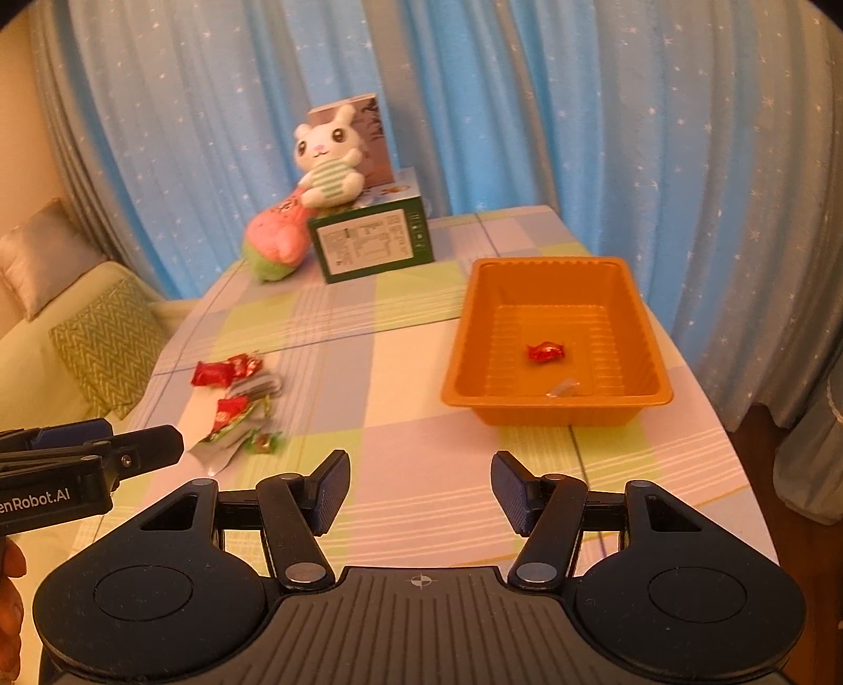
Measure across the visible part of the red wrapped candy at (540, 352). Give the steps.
True size ≈ 4.4 cm
Endpoints: (527, 356), (563, 347)
Size in the image = √((563 − 527)² + (356 − 347)²) = 37 px
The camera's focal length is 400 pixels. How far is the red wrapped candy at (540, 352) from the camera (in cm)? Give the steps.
Depth = focal length × true size / size in the image = 400 × 4.4 / 37 = 47.6 cm
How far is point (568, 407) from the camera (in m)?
0.32
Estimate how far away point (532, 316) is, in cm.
52.7
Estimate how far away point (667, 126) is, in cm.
64.3
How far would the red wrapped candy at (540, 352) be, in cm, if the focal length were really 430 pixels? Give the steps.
Depth = focal length × true size / size in the image = 430 × 4.4 / 37 = 51.1 cm
